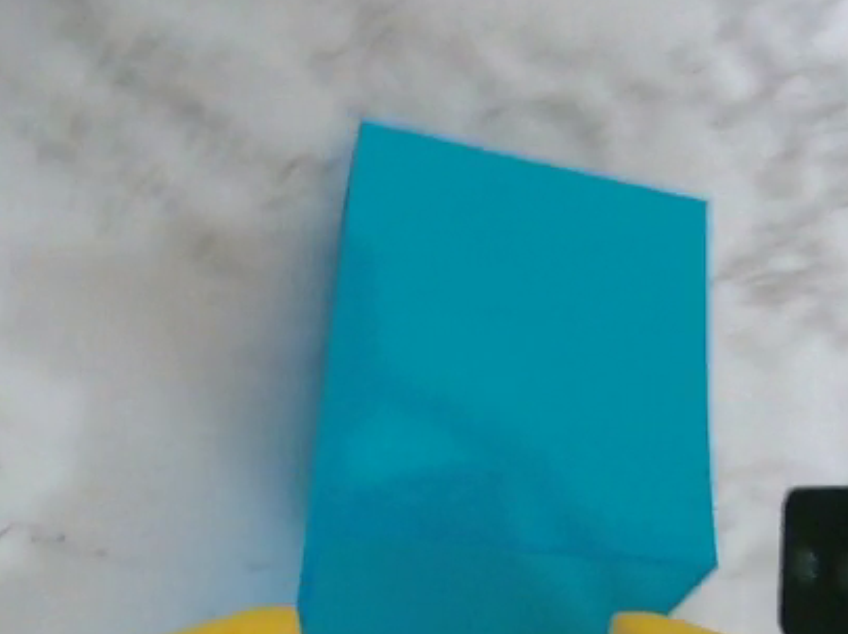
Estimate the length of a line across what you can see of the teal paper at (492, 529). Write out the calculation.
Real span ~ 9.5 cm
Endpoints: (311, 511), (715, 553)
Span in pixels = sqrt((715 - 311)**2 + (553 - 511)**2) = 406 px
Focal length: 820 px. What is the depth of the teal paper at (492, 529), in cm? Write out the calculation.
Distance from the camera = focal length * real span / span in pixels = 820 * 9.5 / 406 = 19.2 cm
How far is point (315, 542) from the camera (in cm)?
17.2
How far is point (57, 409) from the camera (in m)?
0.164
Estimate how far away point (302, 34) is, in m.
0.195
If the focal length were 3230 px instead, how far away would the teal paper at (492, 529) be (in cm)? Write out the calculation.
Distance from the camera = focal length * real span / span in pixels = 3230 * 9.5 / 406 = 75.6 cm
